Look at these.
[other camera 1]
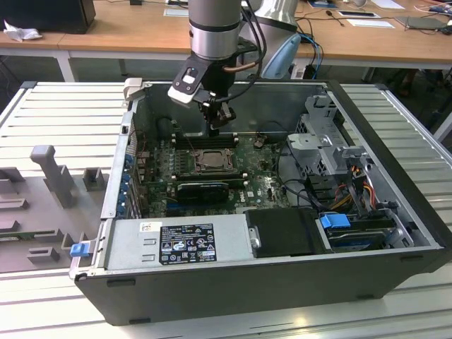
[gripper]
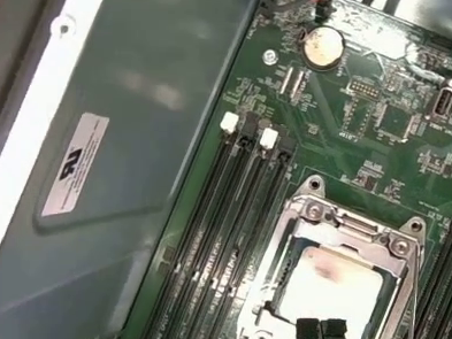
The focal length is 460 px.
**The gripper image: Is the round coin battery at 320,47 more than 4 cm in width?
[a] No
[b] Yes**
[a]

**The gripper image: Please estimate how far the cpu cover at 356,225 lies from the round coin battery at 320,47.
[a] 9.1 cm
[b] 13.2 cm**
[a]

